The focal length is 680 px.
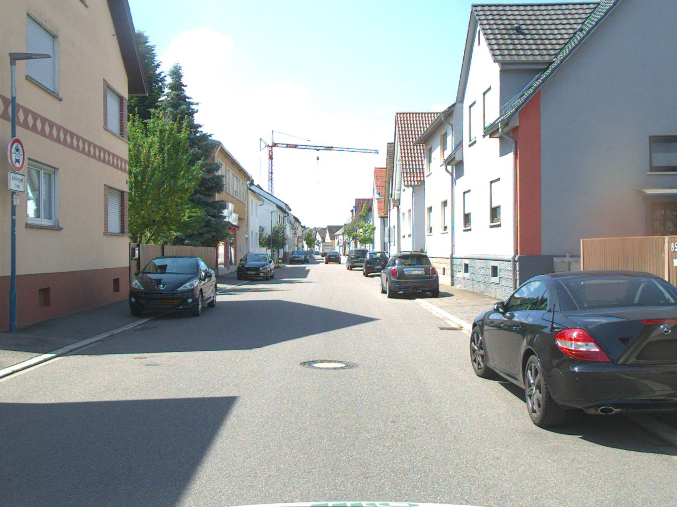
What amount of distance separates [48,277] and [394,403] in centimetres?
1040

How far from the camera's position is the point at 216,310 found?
1800cm

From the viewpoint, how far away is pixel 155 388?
25.4 feet

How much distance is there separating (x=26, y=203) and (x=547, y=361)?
36.7 feet

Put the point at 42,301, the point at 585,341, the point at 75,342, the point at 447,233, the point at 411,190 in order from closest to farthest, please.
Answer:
1. the point at 585,341
2. the point at 75,342
3. the point at 42,301
4. the point at 447,233
5. the point at 411,190

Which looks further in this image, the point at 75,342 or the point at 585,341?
the point at 75,342

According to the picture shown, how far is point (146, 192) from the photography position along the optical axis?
25728 mm

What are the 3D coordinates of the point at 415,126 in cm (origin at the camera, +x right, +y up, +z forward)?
(478, 755, 4269)

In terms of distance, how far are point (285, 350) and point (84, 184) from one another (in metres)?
9.25

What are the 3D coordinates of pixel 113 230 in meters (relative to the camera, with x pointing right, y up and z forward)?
(-6.72, 0.64, 20.29)

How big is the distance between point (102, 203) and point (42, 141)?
4.43 m

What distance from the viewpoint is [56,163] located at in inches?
596

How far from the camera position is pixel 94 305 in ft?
58.8

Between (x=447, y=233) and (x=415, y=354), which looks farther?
(x=447, y=233)

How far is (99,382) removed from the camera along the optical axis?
8189 millimetres

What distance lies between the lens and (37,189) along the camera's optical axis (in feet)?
53.2

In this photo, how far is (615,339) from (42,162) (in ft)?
40.9

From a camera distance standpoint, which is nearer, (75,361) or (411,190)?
(75,361)

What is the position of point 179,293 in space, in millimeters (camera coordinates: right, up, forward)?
(-3760, -890, 16099)

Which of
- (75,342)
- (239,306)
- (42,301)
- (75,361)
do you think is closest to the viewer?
(75,361)

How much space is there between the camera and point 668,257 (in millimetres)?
11021

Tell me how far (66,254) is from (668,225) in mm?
15750

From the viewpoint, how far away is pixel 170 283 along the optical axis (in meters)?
16.3
